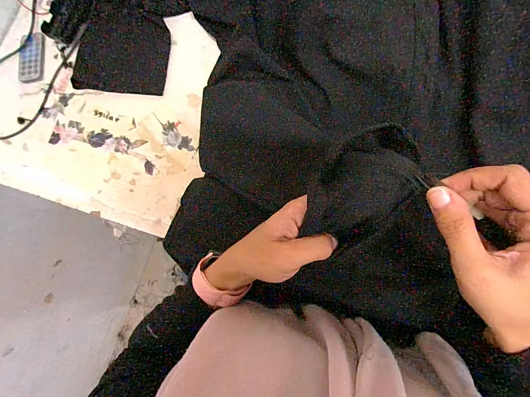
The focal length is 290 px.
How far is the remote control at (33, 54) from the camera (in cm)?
46.4
